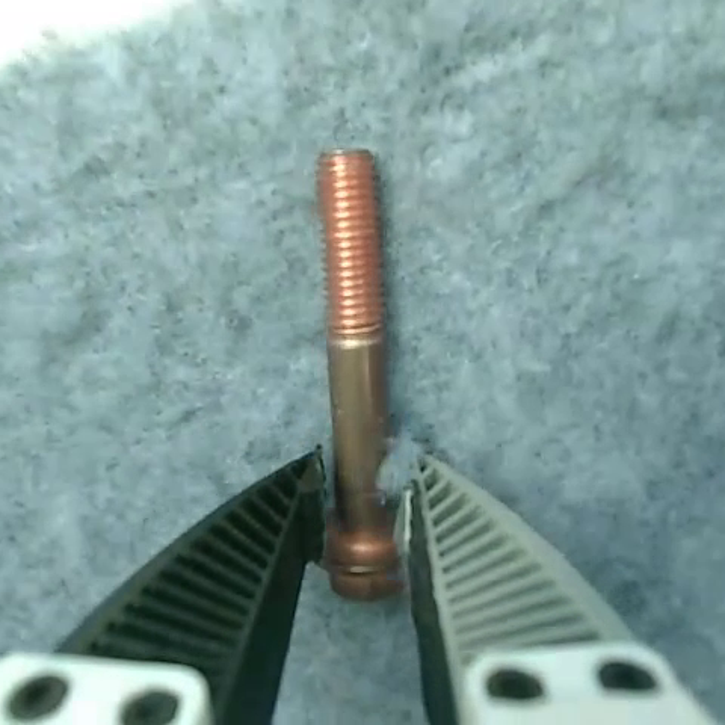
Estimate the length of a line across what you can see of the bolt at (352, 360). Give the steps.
Physical span ≈ 7.3 cm
Endpoints: (343, 151), (363, 599)
Span in the image = sqrt((363 - 343)^2 + (599 - 151)^2) = 448 px
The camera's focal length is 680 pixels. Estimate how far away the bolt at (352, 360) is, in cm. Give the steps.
Distance = focal length * physical span / span in the image = 680 * 7.3 / 448 = 11.1 cm
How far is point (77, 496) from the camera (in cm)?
13.1
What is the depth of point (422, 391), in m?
0.120
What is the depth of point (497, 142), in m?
0.105
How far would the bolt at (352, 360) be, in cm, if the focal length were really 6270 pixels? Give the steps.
Distance = focal length * physical span / span in the image = 6270 * 7.3 / 448 = 102.2 cm
